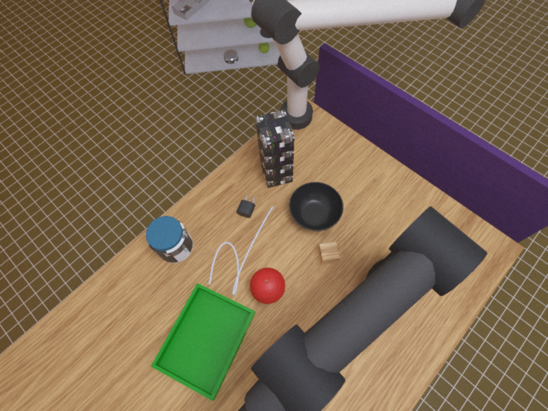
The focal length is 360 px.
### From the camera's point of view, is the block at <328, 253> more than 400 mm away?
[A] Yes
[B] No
A

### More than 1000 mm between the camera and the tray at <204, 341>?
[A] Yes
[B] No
B

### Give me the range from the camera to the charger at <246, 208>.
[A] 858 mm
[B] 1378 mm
A

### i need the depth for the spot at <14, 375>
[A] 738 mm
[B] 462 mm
A

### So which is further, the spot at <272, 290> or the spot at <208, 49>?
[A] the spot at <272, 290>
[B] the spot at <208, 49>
B

